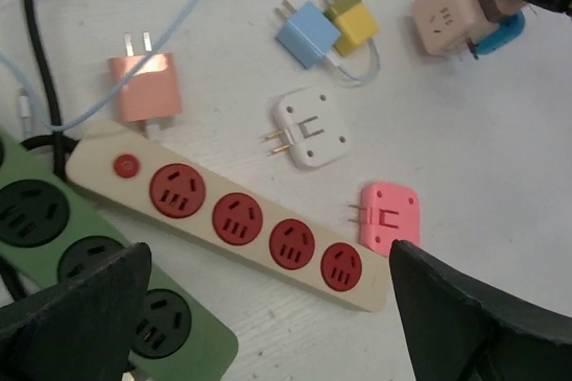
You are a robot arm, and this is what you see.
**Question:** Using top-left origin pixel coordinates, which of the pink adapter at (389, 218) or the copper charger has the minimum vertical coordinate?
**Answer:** the copper charger

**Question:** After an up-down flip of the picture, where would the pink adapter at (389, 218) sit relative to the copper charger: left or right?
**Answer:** right

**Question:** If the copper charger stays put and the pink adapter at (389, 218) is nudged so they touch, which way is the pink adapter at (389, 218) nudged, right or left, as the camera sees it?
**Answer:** left

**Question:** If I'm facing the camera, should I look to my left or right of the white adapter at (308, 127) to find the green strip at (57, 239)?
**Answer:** right

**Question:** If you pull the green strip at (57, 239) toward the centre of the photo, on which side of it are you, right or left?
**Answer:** right

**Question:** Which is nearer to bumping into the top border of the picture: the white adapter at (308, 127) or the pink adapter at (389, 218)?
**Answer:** the white adapter

